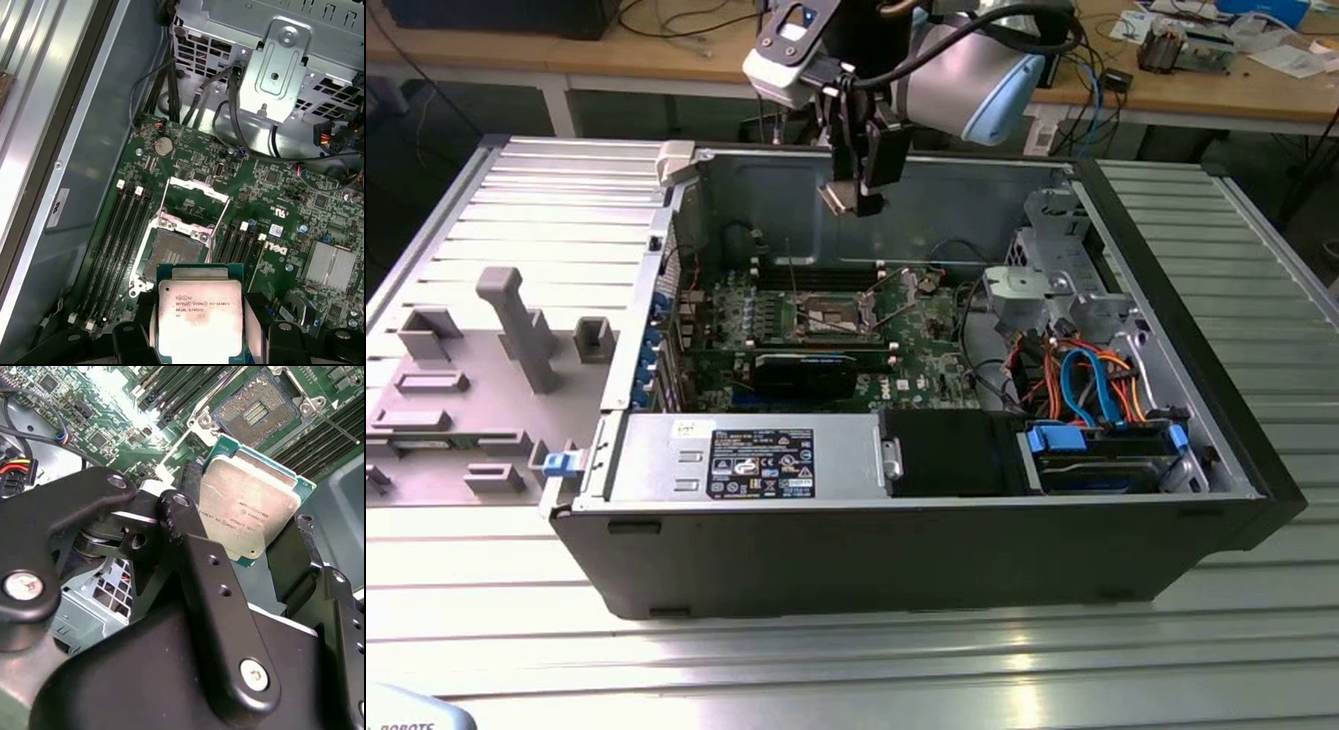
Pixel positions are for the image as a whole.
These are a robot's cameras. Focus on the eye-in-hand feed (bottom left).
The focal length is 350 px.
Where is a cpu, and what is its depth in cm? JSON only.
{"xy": [248, 511], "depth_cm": 15.0}
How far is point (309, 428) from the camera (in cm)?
30.2
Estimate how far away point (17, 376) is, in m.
0.282
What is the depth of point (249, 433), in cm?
30.4
